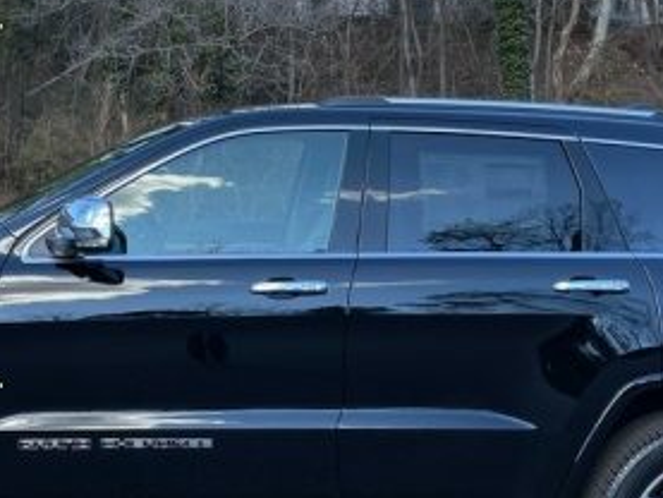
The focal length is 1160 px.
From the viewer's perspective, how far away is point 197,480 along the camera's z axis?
13.1ft

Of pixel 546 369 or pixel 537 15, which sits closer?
pixel 546 369

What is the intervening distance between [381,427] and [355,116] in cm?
111

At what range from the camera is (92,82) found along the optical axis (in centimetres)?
2289

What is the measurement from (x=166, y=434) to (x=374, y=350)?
0.75 meters

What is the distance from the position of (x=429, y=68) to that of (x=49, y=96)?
13.0 metres

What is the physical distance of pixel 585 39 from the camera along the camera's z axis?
112 feet

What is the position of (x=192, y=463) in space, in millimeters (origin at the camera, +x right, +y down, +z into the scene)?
(-467, 709, 3967)

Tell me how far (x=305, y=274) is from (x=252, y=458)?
2.09 ft

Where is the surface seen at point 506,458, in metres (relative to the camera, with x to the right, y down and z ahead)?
(0.58, 0.70, 4.07)

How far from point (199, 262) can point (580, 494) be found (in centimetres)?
153

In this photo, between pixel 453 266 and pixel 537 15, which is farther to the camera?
pixel 537 15

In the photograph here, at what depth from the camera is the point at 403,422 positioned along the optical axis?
4.02m

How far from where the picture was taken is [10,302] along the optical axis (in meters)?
3.90

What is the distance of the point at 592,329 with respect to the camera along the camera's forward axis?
13.3 ft

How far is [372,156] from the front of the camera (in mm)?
4208

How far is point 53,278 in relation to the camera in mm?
3944

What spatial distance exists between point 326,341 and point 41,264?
100 cm

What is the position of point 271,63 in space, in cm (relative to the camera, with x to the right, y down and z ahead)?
(-123, -383, 2375)

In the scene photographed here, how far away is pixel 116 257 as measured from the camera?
4.00m
